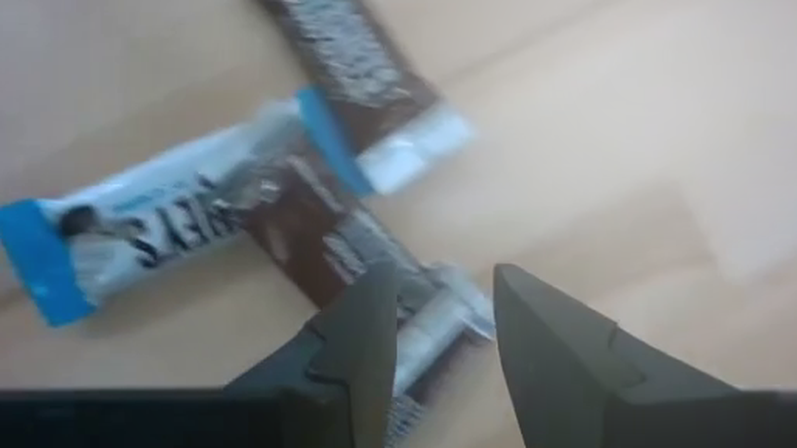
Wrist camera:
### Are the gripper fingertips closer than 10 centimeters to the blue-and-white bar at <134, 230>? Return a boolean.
true

